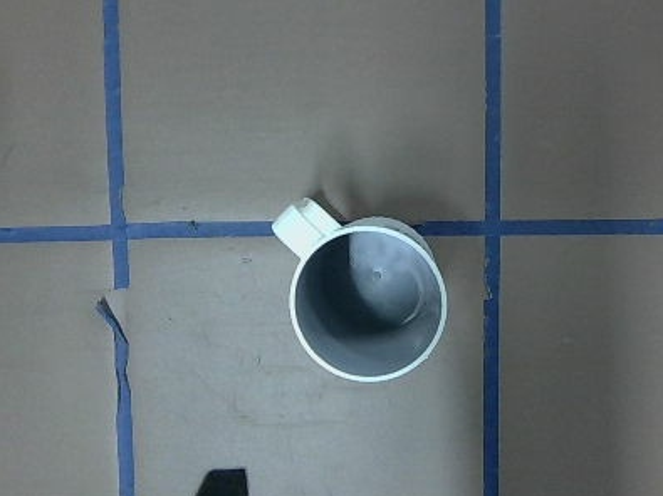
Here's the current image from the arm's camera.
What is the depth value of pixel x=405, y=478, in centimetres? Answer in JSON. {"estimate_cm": 52.9}
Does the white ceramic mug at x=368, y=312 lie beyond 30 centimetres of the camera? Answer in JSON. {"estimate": true}
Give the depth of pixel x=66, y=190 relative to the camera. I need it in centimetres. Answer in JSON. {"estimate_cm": 52.0}
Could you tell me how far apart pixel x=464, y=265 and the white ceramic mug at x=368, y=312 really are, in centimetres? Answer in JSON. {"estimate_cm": 6.9}
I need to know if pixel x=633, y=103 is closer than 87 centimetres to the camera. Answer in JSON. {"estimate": true}
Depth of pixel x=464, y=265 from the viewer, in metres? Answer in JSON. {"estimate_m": 0.502}
